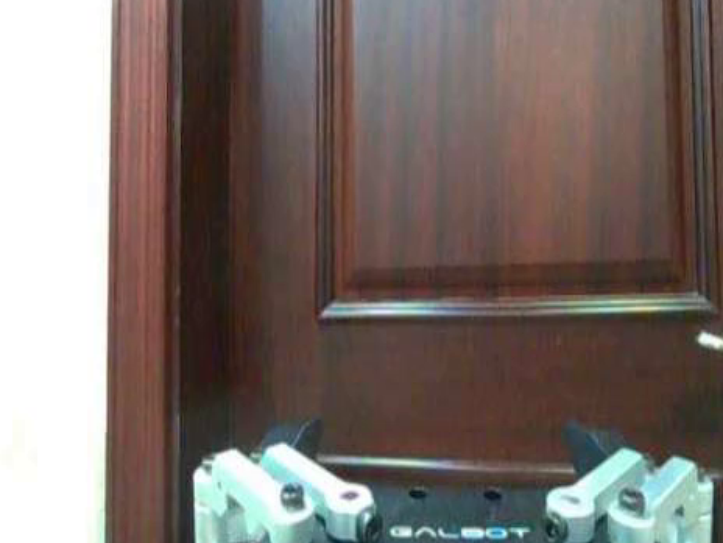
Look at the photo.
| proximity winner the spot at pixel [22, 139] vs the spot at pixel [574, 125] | spot at pixel [574, 125] |
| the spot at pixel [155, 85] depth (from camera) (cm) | 58.0 |
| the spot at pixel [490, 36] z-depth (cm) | 58.3 |
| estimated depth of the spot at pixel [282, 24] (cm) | 66.6 |
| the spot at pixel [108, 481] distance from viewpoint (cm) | 58.0 |
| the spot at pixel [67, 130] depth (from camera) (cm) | 64.3 |
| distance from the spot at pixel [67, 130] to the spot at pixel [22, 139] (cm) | 6.6 |
